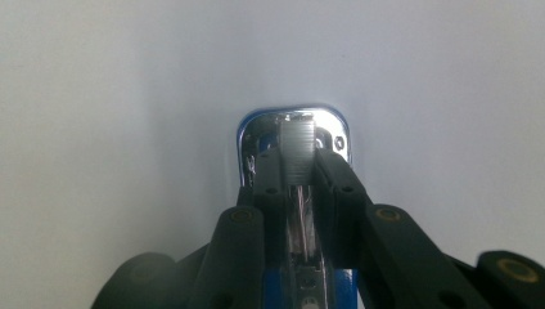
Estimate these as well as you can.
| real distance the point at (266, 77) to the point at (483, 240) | 0.142 meters. |
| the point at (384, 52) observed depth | 0.143 meters. |
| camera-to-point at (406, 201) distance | 0.146 meters. |
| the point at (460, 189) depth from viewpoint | 0.144 meters. |
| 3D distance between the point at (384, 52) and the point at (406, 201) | 0.078 meters. |
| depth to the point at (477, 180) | 0.144 meters. |
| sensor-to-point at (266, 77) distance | 0.146 meters. |
